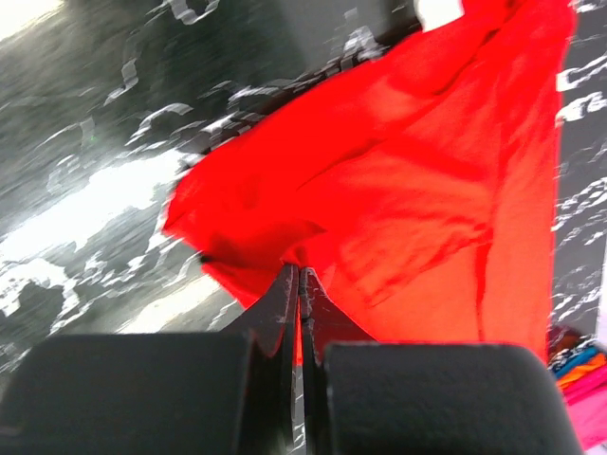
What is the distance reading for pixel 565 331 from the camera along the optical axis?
1.949 feet

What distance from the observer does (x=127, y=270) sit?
259 millimetres

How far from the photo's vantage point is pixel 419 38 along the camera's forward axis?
26.2 centimetres

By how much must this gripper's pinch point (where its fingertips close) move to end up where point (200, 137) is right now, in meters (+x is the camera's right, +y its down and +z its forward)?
(-0.066, -0.080, 0.092)

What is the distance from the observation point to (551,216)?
1.429 ft

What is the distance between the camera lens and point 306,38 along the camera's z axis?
0.789 feet

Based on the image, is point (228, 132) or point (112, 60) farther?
point (228, 132)

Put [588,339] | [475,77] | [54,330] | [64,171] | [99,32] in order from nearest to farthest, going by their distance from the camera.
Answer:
[99,32] → [64,171] → [54,330] → [475,77] → [588,339]

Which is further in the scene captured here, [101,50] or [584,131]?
[584,131]

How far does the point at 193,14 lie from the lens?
8.28 inches

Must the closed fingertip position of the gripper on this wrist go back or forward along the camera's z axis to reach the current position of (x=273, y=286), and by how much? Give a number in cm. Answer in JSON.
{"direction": "back", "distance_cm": 2.7}

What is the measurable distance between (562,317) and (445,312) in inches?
10.90

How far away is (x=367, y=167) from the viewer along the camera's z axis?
28.8cm

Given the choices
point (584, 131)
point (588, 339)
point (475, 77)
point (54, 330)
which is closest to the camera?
point (54, 330)

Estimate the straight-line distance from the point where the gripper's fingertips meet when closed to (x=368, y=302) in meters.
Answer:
0.235

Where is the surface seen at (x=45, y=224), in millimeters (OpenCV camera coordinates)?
(-160, -4, 226)

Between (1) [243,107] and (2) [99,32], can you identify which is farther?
(1) [243,107]

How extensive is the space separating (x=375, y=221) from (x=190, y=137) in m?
0.167

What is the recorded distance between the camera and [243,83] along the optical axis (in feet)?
0.777

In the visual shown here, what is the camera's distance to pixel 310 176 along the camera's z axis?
0.904 ft

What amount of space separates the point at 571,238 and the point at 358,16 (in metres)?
0.418

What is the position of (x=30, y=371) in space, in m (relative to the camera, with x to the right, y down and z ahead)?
(-0.024, 0.012, 0.032)

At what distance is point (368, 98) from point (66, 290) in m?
0.247

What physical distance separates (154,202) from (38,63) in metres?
0.096

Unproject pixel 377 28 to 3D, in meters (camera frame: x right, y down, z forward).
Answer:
(0.051, -0.141, 0.257)

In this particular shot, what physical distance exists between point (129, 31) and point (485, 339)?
20.32 inches

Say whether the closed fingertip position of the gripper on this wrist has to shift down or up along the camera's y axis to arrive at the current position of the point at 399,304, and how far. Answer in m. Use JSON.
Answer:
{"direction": "down", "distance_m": 0.059}
